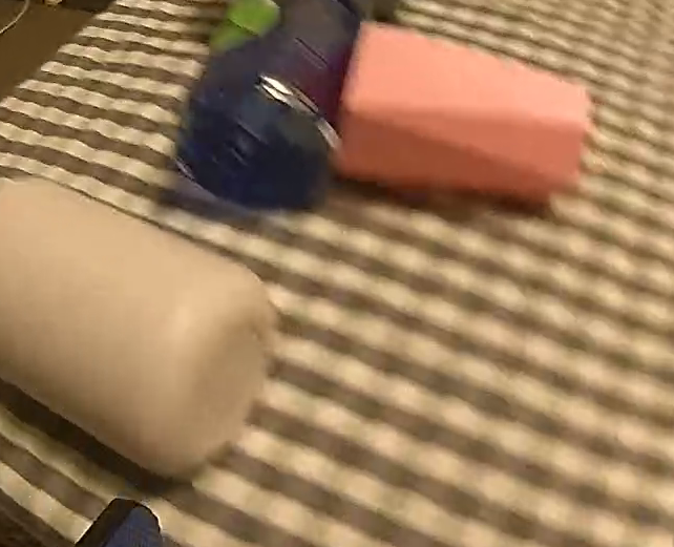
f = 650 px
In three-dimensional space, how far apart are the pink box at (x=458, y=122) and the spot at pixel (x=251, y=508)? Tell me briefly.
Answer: About 15.8 centimetres.
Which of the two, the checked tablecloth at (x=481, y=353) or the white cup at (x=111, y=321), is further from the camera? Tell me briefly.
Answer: The checked tablecloth, I'd say.
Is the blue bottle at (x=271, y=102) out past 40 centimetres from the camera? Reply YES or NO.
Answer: NO
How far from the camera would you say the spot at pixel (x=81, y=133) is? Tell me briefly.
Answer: It's 31.9 centimetres away.
